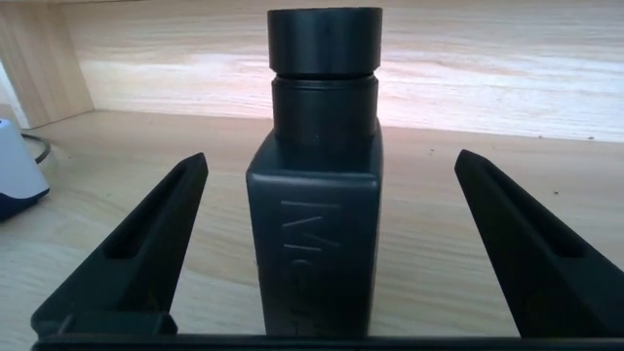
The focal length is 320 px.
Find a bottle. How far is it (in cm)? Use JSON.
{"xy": [317, 234], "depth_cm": 7.9}
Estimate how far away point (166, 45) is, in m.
0.43
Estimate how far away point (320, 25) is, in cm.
7.5
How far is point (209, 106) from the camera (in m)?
0.47
